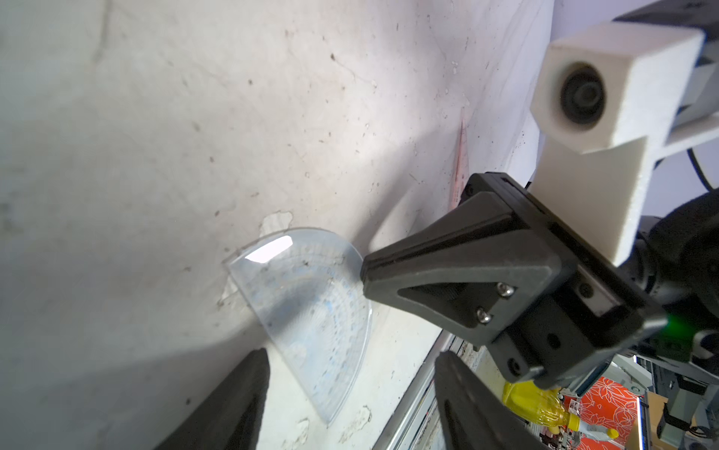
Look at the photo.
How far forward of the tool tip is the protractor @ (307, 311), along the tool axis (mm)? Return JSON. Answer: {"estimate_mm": 19}
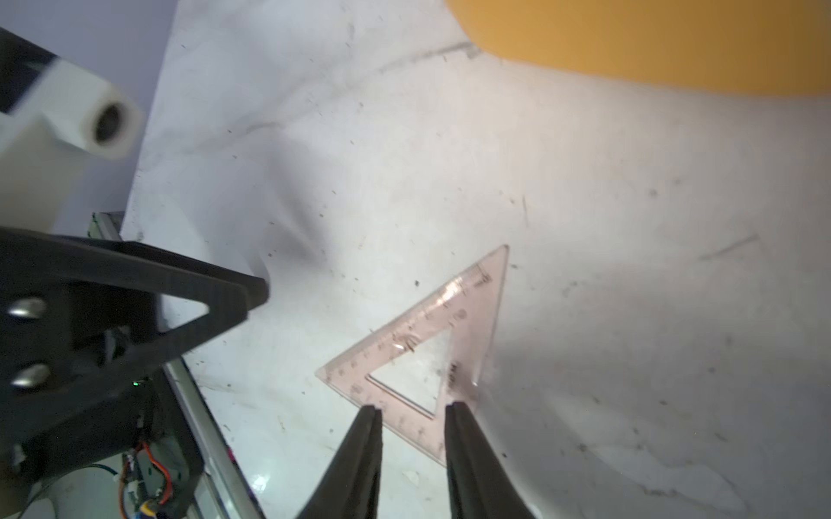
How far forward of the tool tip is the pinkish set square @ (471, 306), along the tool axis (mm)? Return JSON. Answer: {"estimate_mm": 36}
